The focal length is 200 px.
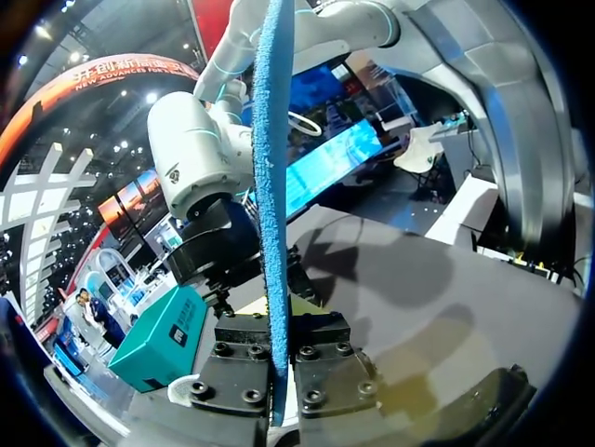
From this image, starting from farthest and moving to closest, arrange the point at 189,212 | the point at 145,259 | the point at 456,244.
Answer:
the point at 145,259, the point at 456,244, the point at 189,212

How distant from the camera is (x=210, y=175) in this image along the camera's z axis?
0.631ft

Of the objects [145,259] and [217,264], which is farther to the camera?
[145,259]

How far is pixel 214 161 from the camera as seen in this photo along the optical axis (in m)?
0.201

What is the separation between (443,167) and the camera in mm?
1696

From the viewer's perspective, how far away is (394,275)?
0.301 m

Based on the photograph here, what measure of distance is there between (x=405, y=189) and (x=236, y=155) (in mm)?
2327

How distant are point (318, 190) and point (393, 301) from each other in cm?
297.9

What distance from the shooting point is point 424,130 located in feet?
4.579

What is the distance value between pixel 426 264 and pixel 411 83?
977mm

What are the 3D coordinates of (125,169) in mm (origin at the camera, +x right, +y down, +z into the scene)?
(-4515, -1448, 3831)

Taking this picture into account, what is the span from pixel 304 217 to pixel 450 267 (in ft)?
2.314

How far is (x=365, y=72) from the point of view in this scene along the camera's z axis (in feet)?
10.422

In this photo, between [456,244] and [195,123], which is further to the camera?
[456,244]

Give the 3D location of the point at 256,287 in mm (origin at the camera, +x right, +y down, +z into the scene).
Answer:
(-110, 202, 591)

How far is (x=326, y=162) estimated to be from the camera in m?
3.121

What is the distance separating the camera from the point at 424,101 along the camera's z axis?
72.7 cm
